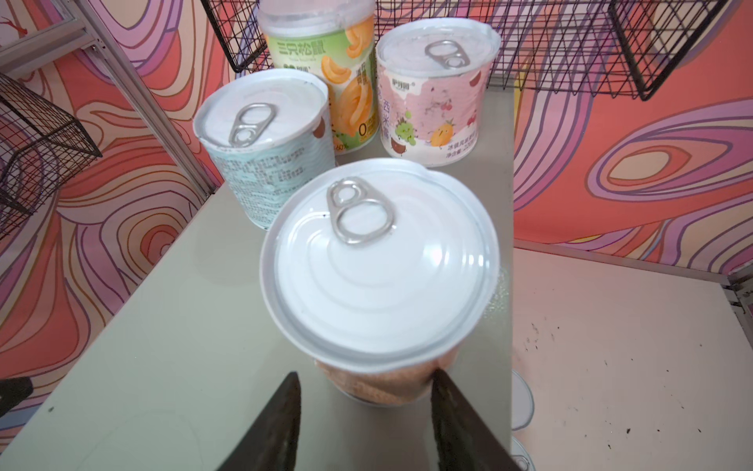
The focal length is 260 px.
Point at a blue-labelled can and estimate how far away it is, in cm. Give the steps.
Location: (262, 130)
Opposite edges: (220, 173), (327, 105)
Span in pixels = √((327 - 220)² + (173 - 105)²) = 127 px
Real span ≈ 6.8 cm
Depth = focal length × real span / span in pixels = 260 × 6.8 / 127 = 13.9 cm
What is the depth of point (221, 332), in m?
0.140
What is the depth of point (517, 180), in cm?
48.4
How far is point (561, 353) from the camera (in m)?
0.427
